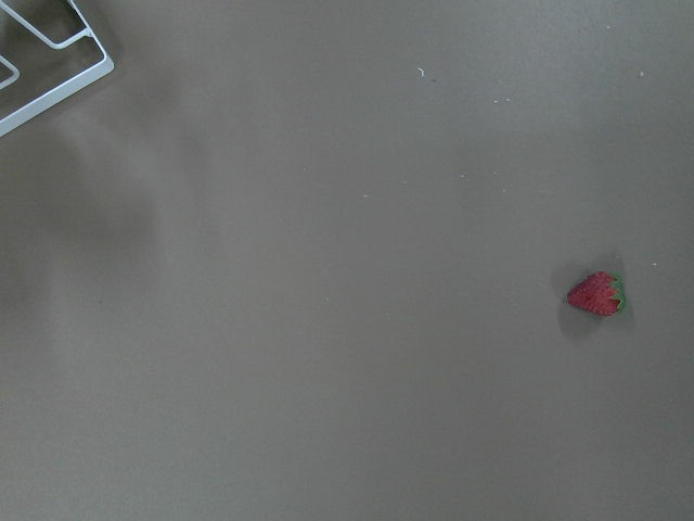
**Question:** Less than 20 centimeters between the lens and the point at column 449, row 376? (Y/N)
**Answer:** N.

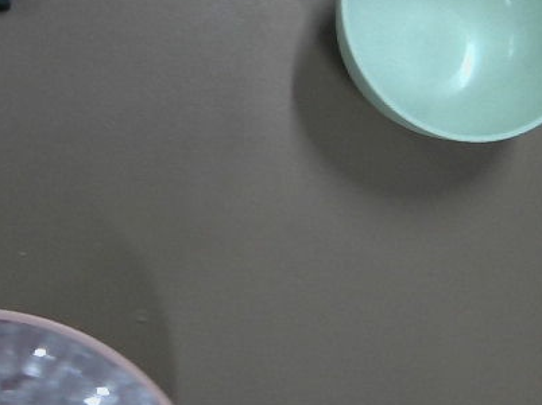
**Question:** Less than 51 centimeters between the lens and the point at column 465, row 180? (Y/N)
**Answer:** Y.

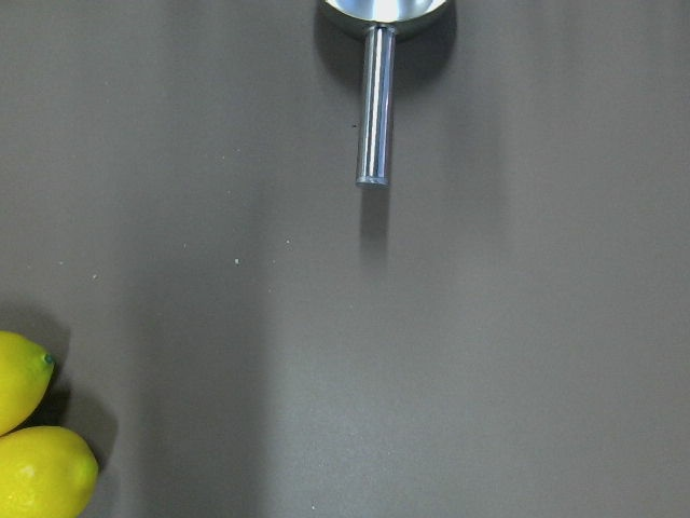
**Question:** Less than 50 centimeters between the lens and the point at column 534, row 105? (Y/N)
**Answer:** Y.

